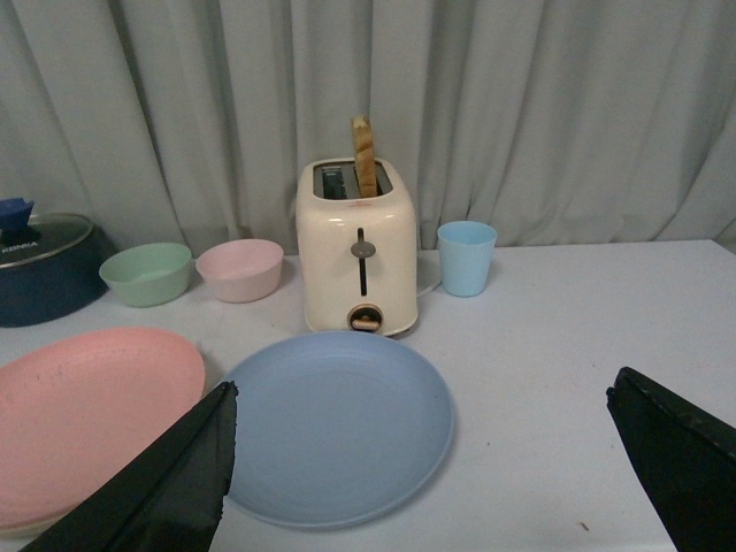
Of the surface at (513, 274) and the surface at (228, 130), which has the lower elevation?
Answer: The surface at (513, 274) is lower.
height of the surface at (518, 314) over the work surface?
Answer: It's 0.0 centimeters up.
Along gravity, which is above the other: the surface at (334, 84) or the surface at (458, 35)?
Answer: It's the surface at (458, 35).
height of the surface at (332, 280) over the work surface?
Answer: It's 9.1 centimeters up.
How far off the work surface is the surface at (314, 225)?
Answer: Its height is 14.9 centimeters.
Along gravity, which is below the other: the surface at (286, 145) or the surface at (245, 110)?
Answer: The surface at (286, 145) is lower.
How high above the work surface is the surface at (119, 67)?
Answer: Its height is 28.6 centimeters.
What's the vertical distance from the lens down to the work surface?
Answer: The camera is at 33.7 centimeters.
